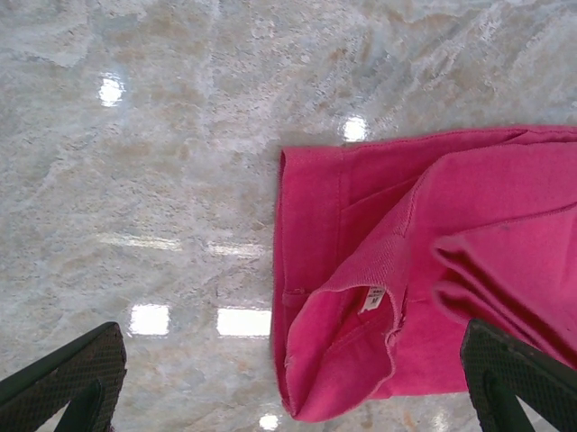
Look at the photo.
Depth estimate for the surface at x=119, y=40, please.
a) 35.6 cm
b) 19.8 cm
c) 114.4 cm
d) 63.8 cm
b)
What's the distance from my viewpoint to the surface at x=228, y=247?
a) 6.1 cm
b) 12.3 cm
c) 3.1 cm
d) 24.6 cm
d)
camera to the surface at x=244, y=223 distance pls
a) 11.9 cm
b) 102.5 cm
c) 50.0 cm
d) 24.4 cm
d)
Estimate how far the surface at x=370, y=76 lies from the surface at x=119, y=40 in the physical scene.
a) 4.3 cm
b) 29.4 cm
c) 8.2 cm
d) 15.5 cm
d)
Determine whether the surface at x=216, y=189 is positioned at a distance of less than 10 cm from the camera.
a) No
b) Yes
a)
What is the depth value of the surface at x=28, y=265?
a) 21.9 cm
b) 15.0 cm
a)
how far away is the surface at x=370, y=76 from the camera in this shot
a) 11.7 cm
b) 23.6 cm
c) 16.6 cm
b)
